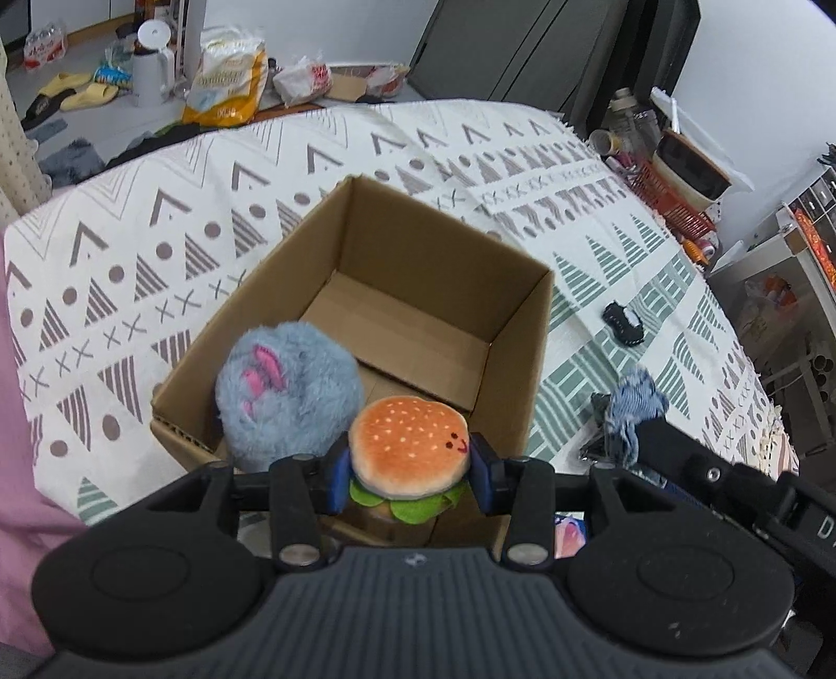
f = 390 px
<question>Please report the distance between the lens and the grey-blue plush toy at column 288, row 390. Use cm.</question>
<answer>Approximately 18.3 cm.</answer>
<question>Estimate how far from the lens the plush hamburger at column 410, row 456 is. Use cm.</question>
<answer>Approximately 12.2 cm.</answer>
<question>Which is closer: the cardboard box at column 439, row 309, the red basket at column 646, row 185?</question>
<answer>The cardboard box.</answer>
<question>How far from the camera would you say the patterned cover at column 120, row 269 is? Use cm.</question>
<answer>Approximately 23.8 cm.</answer>
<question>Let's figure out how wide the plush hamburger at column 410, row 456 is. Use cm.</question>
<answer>Approximately 3.9 cm.</answer>
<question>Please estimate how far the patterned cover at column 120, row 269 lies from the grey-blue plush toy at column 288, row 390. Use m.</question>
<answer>Approximately 0.198 m.</answer>
